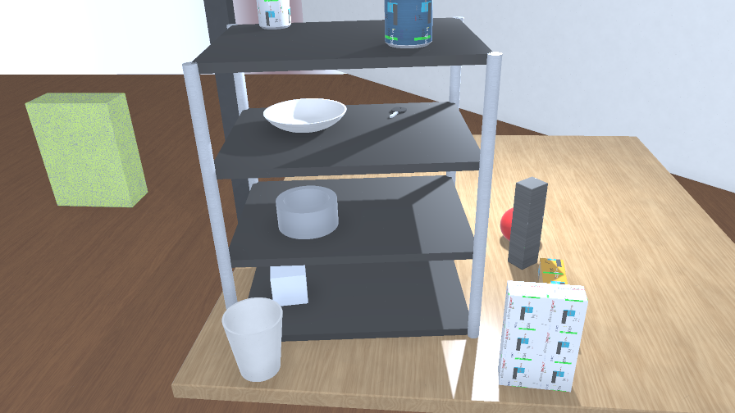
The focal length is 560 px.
Depth to the cup at [257, 347], please. Give it in centimetres.
Answer: approximately 81.1 centimeters
Say the depth of the box at [527, 222]. Give it in centimetres.
Answer: approximately 105.0 centimeters
Distance from camera: which is greater, the block at [289, 284] or the spot at pixel [551, 371]?
Answer: the block at [289, 284]
What's the depth of the spot at pixel [299, 143] in this frame? Give it in centimetres.
Answer: approximately 87.1 centimeters
Report the depth value at the spot at pixel [283, 308]. Give it in centimetres.
Answer: approximately 99.0 centimeters
Along the camera's viewing axis, how much farther is the spot at pixel [383, 297] than the spot at pixel [511, 338]? Give it in centimetres.
Answer: approximately 22.1 centimeters
Compute the depth of the spot at pixel [349, 182] in camera coordinates. Give it in centimetres.
Answer: approximately 109.5 centimeters
